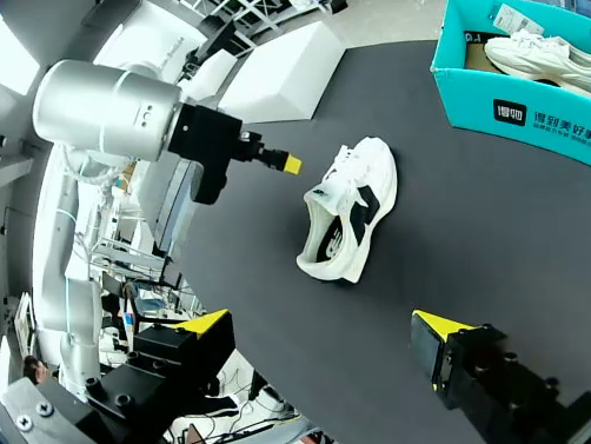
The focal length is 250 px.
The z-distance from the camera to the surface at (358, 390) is 15 inches.
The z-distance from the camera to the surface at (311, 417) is 16 inches.
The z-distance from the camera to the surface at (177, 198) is 51 inches.
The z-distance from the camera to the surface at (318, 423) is 16 inches.
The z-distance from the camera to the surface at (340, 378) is 16 inches.
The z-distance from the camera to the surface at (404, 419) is 12 inches.
